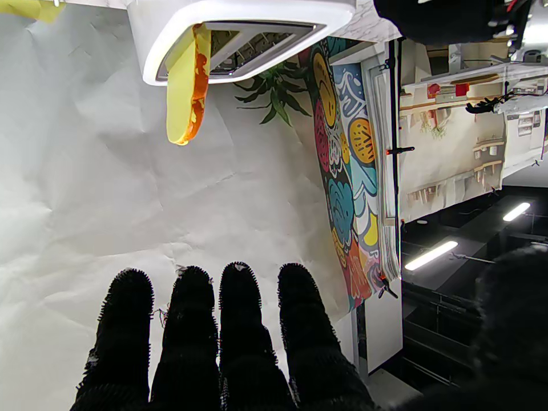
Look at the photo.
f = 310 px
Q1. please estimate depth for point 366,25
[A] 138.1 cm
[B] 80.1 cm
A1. B

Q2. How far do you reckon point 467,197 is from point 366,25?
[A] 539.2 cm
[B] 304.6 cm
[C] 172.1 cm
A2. B

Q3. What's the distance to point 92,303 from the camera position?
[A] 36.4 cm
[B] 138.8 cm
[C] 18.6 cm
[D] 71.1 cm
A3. D

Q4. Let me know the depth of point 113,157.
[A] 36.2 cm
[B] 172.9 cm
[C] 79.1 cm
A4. C

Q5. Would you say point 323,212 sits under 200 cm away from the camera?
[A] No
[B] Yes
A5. B

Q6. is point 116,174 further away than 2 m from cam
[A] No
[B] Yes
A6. A

